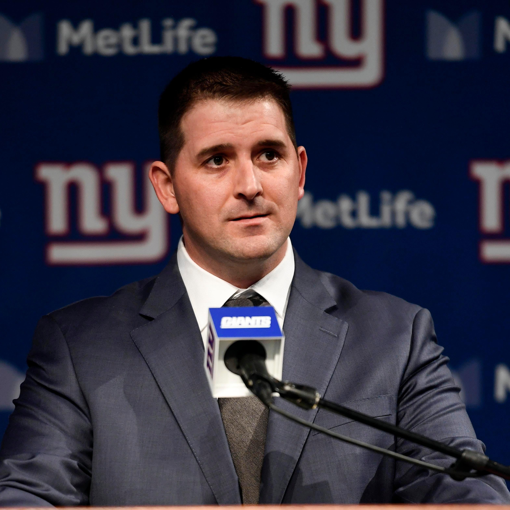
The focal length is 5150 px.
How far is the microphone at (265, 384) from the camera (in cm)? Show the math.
Edges: (231, 343), (309, 409)
Actual size parallel to the image plane ≈ 9.5 cm
Apparent size = √((309 − 231)² + (409 − 343)²) = 102 px
Distance from the camera = focal length × actual size ÷ apparent size = 5150 × 9.5 ÷ 102 = 479.7 cm
